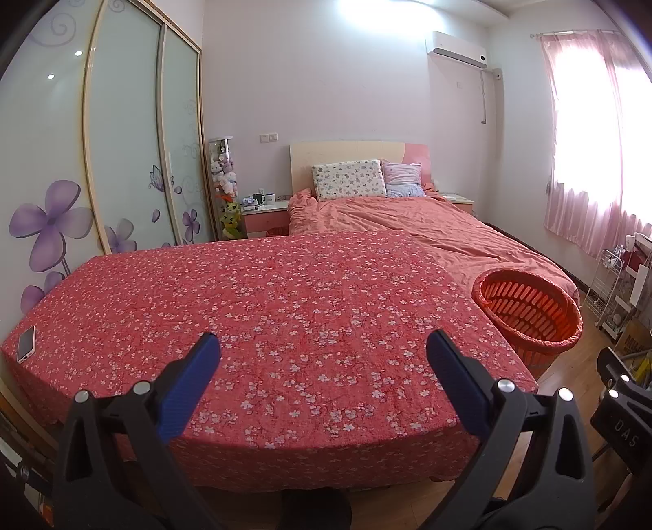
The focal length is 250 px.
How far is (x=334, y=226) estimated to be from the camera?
152.8 centimetres

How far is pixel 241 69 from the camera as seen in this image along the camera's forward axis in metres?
1.774

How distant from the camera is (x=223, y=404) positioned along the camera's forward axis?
0.753 feet

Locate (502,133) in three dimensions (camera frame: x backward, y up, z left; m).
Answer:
(-2.175, 1.630, -2.190)

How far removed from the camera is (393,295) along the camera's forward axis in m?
0.412

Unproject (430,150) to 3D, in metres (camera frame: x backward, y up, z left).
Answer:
(-2.347, 1.261, -1.154)

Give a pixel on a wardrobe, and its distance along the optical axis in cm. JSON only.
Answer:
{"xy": [122, 155], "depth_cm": 91.7}

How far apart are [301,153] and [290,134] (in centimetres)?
23.0

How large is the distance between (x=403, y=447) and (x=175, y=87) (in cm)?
231.1

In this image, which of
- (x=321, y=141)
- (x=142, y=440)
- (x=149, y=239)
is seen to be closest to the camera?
(x=142, y=440)

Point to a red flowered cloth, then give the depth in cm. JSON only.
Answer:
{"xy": [265, 310], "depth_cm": 39.0}

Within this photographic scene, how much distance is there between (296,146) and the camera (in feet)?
7.105

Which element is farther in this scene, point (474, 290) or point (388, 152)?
point (388, 152)

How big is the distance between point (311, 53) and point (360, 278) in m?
2.478

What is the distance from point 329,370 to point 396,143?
2504mm

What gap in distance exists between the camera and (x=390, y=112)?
2138 millimetres

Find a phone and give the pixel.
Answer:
(26, 344)

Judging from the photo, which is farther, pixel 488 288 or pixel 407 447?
pixel 488 288

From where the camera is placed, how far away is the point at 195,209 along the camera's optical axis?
1959 mm

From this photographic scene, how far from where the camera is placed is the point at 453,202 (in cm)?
221.6
